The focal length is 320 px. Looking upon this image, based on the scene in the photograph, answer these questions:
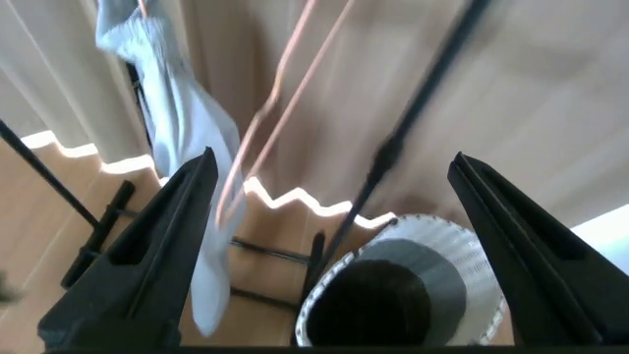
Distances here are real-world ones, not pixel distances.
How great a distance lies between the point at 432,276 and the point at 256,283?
1.854 ft

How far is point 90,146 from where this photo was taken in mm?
1115

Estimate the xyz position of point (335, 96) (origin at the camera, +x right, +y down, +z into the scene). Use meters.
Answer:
(0.059, -0.201, 0.788)

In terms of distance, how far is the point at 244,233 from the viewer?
112.5cm

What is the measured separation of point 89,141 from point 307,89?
32.37 inches

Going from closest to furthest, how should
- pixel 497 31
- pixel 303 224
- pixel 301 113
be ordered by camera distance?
pixel 497 31, pixel 301 113, pixel 303 224

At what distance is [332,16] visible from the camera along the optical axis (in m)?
0.614

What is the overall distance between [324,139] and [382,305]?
0.595 metres

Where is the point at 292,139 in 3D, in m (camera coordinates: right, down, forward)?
(-0.058, -0.115, 0.951)

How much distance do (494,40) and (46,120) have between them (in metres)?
1.269

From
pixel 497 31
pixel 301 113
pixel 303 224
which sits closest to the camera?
pixel 497 31

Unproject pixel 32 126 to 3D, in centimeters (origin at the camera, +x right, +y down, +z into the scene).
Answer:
(-93.1, -17.3, 104.8)

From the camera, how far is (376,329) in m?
1.033

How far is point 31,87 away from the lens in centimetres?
86.8

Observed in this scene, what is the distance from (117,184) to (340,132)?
81.4cm

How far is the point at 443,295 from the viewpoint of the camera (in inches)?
37.16

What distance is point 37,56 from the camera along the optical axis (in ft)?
2.501

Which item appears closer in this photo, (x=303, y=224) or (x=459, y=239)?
(x=459, y=239)

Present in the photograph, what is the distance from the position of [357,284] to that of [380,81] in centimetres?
68.0

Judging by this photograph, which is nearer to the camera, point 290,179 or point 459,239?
point 459,239

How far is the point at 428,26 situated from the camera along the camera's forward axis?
61.2cm

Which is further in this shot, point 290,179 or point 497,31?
point 290,179

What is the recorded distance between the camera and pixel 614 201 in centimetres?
88.0
